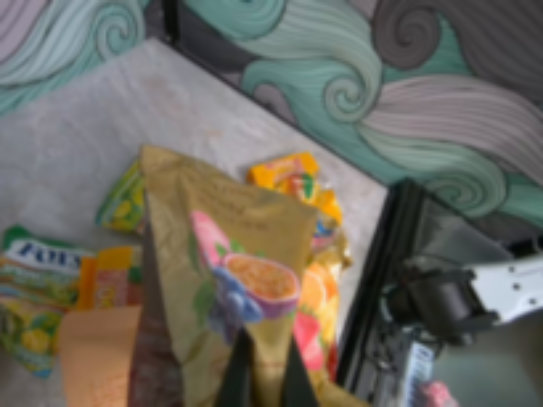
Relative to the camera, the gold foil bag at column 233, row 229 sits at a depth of 12.0 cm.
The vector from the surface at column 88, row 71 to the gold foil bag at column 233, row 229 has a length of 62.8 cm.
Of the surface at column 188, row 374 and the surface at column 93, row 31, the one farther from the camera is the surface at column 93, row 31.
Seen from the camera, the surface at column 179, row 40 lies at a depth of 66.1 cm.
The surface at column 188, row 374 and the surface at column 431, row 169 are 63.0 cm apart.
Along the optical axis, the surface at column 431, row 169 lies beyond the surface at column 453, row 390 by 17.3 cm.
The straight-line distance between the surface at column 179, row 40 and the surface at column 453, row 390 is 96.2 cm.
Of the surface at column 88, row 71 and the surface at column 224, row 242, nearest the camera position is the surface at column 224, row 242.
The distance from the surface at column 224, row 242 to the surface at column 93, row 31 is 64.1 cm.
